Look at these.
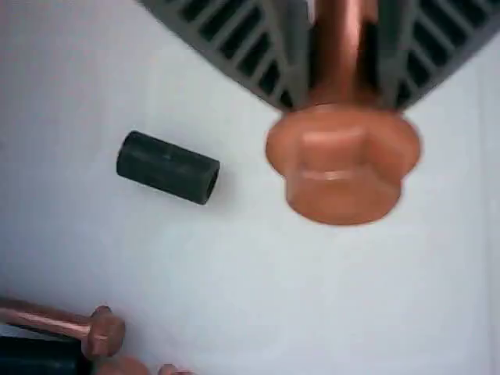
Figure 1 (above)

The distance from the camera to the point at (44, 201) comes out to 28cm.
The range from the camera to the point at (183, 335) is 29cm.
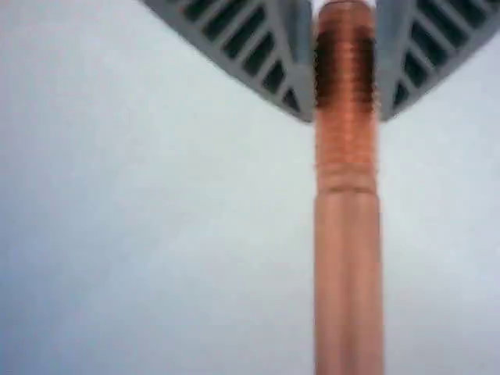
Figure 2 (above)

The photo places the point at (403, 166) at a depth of 14cm.
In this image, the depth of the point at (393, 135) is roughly 14cm.
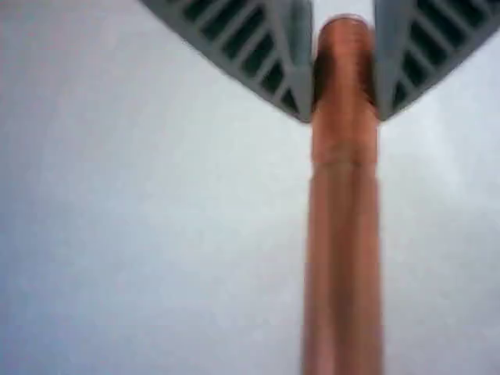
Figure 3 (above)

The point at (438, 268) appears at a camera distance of 19cm.
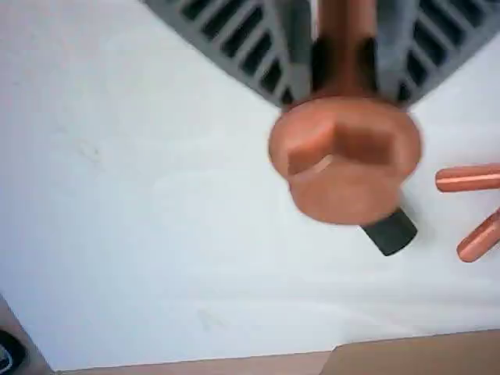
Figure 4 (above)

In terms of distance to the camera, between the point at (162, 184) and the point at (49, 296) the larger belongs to the point at (162, 184).
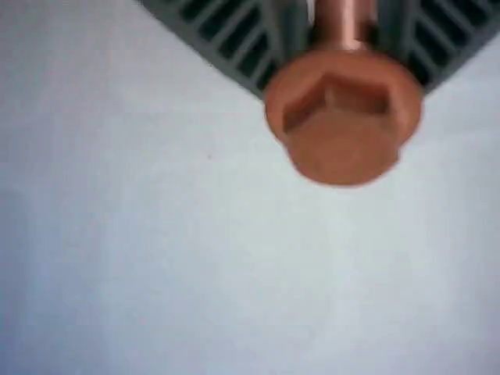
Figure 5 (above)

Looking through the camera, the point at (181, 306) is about 25cm away.
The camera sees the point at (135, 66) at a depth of 16cm.
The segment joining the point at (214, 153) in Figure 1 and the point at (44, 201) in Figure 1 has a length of 14cm.
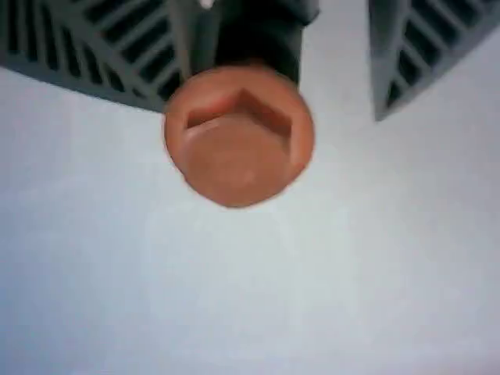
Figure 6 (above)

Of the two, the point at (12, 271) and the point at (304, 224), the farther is the point at (304, 224).
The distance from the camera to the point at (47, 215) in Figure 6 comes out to 20cm.
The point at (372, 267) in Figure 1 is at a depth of 29cm.
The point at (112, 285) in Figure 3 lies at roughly 22cm from the camera.
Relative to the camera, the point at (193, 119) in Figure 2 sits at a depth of 14cm.
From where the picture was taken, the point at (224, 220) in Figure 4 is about 30cm away.
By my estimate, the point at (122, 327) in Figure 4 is 26cm from the camera.
